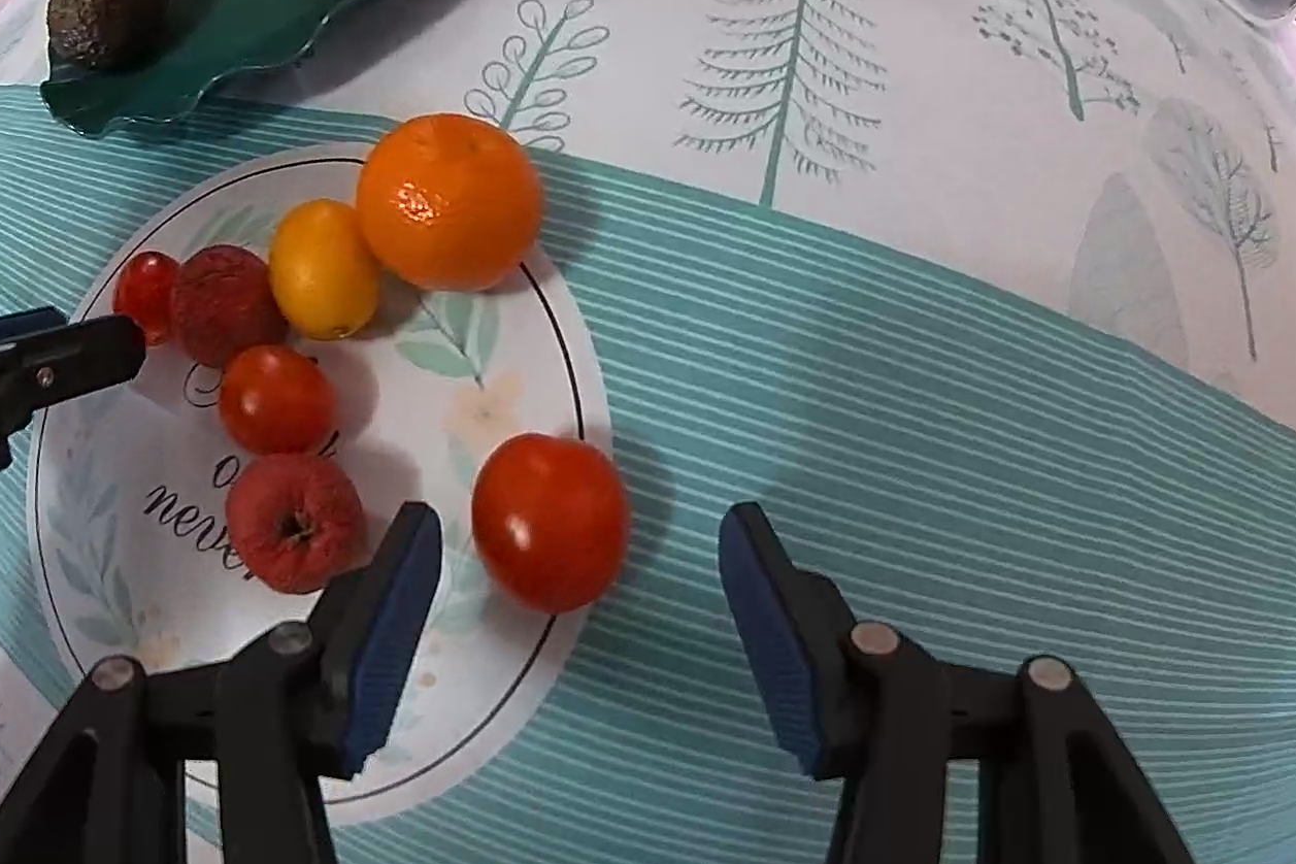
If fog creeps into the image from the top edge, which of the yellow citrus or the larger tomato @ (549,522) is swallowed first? The yellow citrus.
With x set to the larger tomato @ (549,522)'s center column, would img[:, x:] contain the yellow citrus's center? No.
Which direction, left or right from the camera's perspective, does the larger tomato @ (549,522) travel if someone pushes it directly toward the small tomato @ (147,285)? Left.
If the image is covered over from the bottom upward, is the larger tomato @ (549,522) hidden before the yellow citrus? Yes.
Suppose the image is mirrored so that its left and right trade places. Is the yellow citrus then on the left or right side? Right.
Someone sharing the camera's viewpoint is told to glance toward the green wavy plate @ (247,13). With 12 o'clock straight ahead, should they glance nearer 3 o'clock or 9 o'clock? 9 o'clock.
